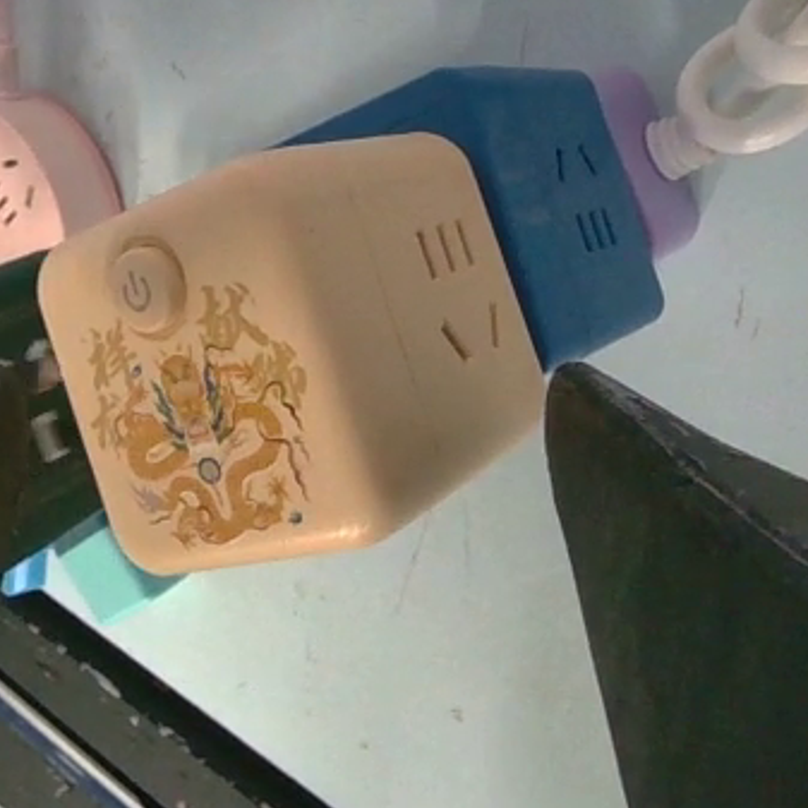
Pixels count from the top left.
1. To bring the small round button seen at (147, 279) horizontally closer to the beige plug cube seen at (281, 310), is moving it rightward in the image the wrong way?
no
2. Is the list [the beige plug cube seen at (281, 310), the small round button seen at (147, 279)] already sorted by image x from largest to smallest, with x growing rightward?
yes
